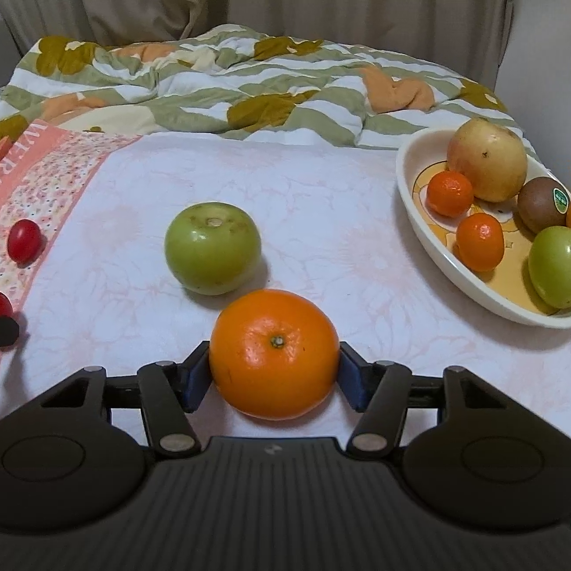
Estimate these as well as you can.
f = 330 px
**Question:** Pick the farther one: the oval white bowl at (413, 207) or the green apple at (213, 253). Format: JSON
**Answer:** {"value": "oval white bowl"}

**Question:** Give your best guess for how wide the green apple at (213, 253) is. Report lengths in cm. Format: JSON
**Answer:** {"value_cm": 5.1}

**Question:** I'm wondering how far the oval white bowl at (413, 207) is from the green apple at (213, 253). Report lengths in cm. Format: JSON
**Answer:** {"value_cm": 11.9}

